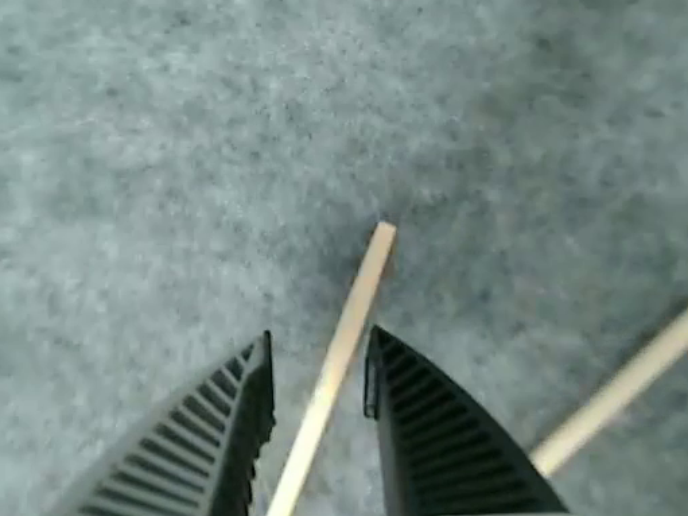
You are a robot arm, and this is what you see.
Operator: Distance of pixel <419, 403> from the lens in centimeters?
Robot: Pixel <419, 403> sits 10.6 centimeters from the camera.
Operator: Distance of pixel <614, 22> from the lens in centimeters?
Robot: Pixel <614, 22> sits 14.0 centimeters from the camera.
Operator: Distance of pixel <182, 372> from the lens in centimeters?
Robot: Pixel <182, 372> sits 14.9 centimeters from the camera.
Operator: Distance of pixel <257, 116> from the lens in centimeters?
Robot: Pixel <257, 116> sits 14.3 centimeters from the camera.
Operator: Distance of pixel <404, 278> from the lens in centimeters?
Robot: Pixel <404, 278> sits 14.6 centimeters from the camera.
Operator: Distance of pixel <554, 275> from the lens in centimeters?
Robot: Pixel <554, 275> sits 14.4 centimeters from the camera.
